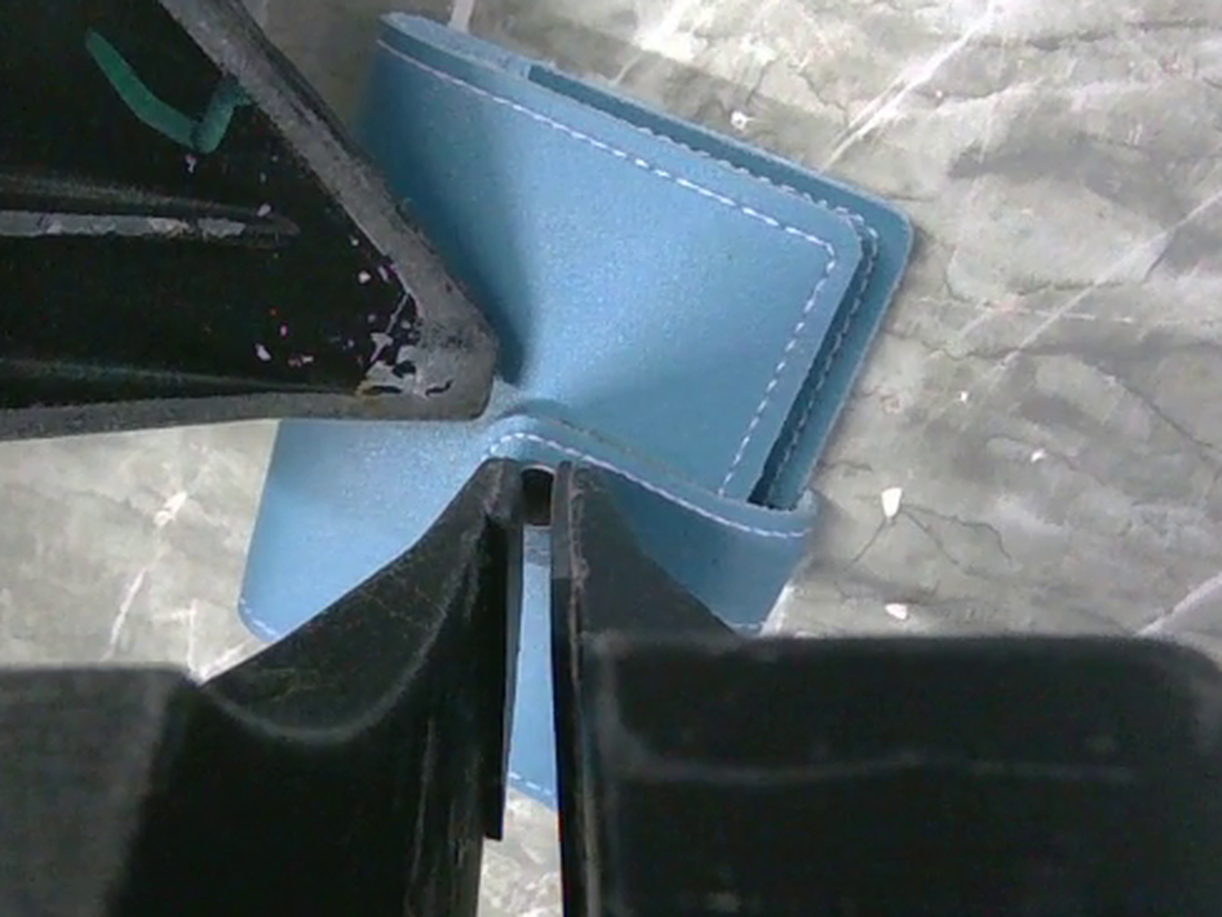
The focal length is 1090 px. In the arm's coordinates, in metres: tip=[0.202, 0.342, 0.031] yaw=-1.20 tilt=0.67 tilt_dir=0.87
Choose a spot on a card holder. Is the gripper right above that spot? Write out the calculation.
Card holder: pixel (677, 271)
Going straight down, the gripper lands at: (601, 433)
Gap right in the image ≈ 0.016 m
Gap up in the image ≈ 0.031 m
Image right, in the arm's axes = (cos(yaw), sin(yaw)) = (cos(-1.20), sin(-1.20)) = (0.362, -0.932)
Image up, in the arm's axes = (-sin(yaw), cos(yaw)) = (0.932, 0.362)
Move = gap right * image right + gap up * image up = 0.016 * (0.362, -0.932) + 0.031 * (0.932, 0.362) = (0.035, -0.004) m
Target = tip + move = (0.202, 0.342) + (0.035, -0.004) = (0.237, 0.338) m
Length of the move = sqrt(0.035^2 + (-0.004)^2) = 0.035 m
Lined up (within 0.02 m)? 0.035 >= 0.02, so no
